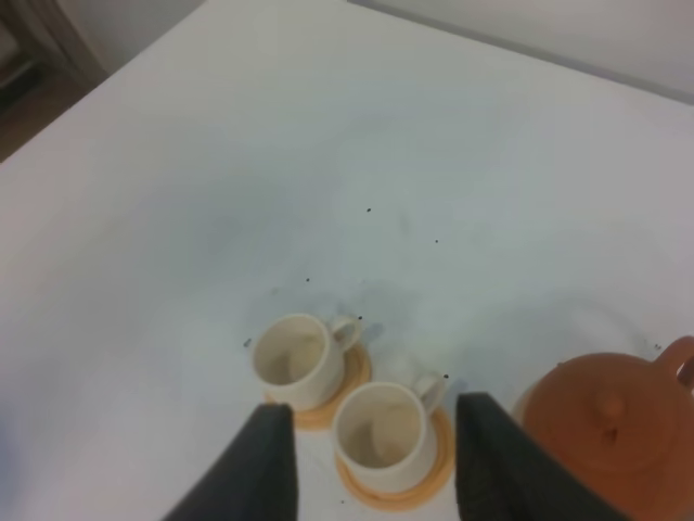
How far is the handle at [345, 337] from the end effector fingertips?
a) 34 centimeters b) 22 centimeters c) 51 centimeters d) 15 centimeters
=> a) 34 centimeters
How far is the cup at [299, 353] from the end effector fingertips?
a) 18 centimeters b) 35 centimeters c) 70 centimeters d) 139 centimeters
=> b) 35 centimeters
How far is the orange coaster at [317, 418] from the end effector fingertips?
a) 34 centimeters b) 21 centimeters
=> a) 34 centimeters
